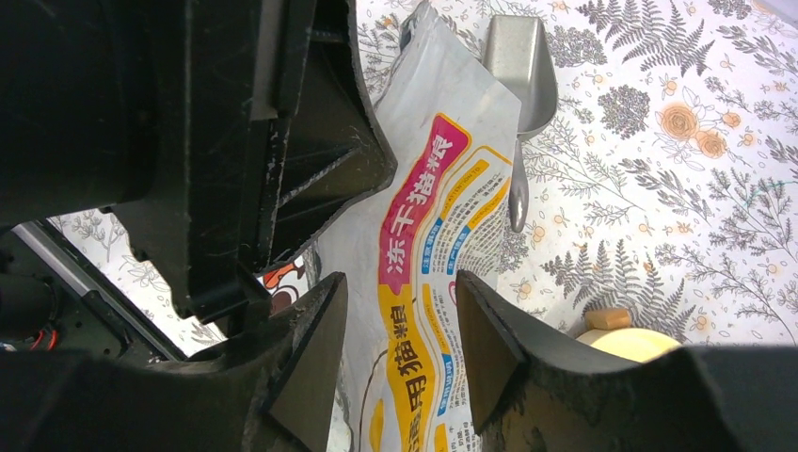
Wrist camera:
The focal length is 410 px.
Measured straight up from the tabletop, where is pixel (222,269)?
Its height is 13.0 inches.
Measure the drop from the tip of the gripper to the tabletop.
The drop is 10.3 inches.
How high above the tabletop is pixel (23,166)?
Its height is 14.2 inches.
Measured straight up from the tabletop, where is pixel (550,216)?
It's 0.0 inches up.
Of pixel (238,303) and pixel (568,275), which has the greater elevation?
Pixel (238,303) is higher.
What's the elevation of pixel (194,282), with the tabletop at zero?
It's 13.2 inches up.
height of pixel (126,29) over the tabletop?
Its height is 14.3 inches.
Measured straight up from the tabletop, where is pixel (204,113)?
Its height is 14.1 inches.
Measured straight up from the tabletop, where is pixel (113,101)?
Its height is 14.1 inches.
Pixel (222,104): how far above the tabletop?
It's 14.0 inches up.
